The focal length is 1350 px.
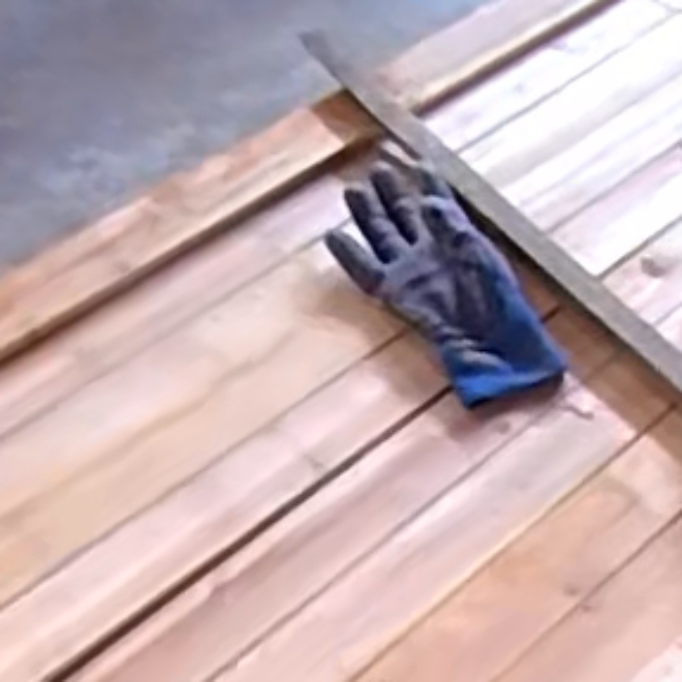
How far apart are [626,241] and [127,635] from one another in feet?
1.652

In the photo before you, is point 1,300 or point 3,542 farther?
point 1,300

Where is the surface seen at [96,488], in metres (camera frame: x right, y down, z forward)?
(-0.162, 0.098, 0.919)

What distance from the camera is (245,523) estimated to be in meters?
0.905

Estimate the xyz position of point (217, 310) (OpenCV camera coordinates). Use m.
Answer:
(-0.091, -0.023, 1.013)

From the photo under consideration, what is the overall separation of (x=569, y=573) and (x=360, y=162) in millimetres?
389

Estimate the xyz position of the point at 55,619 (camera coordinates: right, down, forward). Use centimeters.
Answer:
(-17.3, 16.9, 84.5)

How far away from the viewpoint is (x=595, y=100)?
3.828 ft

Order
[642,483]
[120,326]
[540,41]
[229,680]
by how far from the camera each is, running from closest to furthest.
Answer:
1. [229,680]
2. [642,483]
3. [120,326]
4. [540,41]

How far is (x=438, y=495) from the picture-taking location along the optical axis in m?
0.907

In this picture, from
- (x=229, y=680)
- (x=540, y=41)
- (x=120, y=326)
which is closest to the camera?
(x=229, y=680)

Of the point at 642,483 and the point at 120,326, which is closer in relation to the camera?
the point at 642,483

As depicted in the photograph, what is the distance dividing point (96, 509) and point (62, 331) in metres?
0.164

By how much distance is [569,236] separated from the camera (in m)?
1.090

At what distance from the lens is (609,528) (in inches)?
35.18

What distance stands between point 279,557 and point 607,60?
56.4 cm

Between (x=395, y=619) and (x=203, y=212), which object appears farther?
(x=203, y=212)

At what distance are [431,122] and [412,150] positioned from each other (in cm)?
4.8

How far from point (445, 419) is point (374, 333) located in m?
0.088

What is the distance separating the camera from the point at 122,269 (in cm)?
104.9

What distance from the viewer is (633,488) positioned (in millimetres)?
909

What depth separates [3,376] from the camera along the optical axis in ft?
3.244

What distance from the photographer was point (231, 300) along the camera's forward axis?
101.7cm
